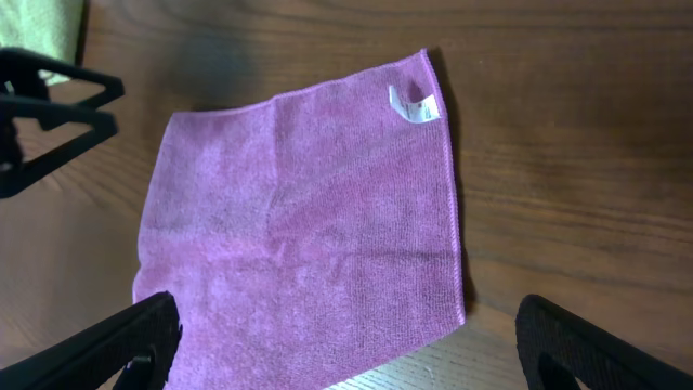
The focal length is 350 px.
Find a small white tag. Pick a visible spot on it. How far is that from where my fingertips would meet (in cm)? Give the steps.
Where the fingertips would meet: pixel (342, 322), depth ≈ 9.5 cm
Small white tag: pixel (419, 113), depth ≈ 23.5 cm
Forward = object depth - fingertip depth = 23.5 - 9.5 = 14.0 cm
Right of the fingertips ≈ 5.1 cm
Down from the fingertips ≈ -8.8 cm
Straight-line distance = √(forward² + right² + down²) = √(14.0² + 5.1² + (-8.8)²) = 17.3 cm
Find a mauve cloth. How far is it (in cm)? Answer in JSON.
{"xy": [299, 234], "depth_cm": 26.1}
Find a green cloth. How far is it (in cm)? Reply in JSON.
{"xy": [39, 22], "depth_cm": 43.8}
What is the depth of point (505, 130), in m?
0.215
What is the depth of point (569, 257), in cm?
19.2
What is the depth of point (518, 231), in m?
0.205
